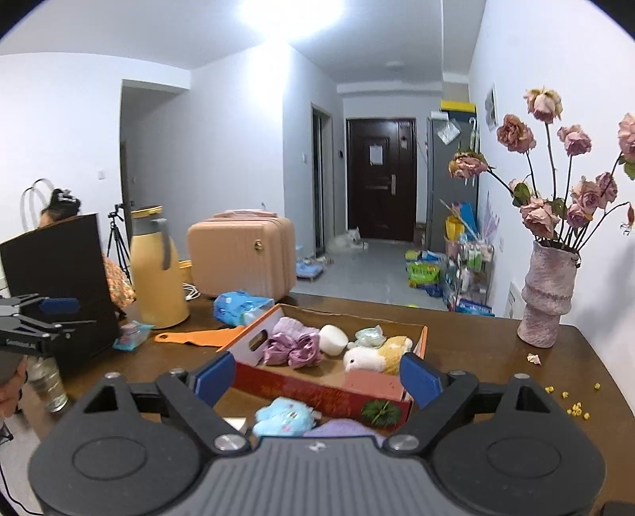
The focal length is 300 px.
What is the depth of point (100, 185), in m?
2.17
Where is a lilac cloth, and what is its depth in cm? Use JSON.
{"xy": [345, 429], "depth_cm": 35.3}
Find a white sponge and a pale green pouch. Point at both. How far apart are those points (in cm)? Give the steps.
White sponge: at (332, 338), depth ≈ 57.4 cm
Pale green pouch: at (370, 336), depth ≈ 55.2 cm
Difference across the image ≈ 7.1 cm
Depth difference = 57.4 - 55.2 = 2.2 cm
Straight-line distance = √(difference across the image² + depth difference²) = √(7.1² + 2.2²) = 7.4 cm
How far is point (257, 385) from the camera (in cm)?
46.1
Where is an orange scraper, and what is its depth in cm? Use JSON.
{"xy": [194, 337], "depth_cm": 65.5}
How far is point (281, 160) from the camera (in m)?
2.81
